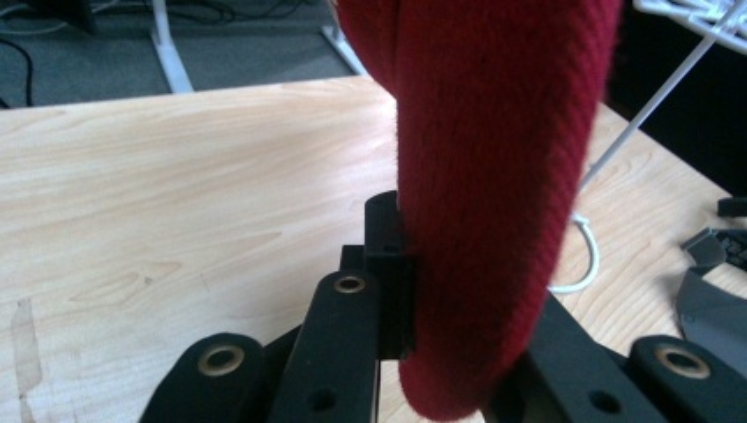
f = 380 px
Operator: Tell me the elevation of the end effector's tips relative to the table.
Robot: ~153 millimetres
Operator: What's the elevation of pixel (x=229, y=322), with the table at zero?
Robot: ~0 millimetres
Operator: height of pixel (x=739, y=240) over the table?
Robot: ~23 millimetres
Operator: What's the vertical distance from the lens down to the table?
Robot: ~237 millimetres
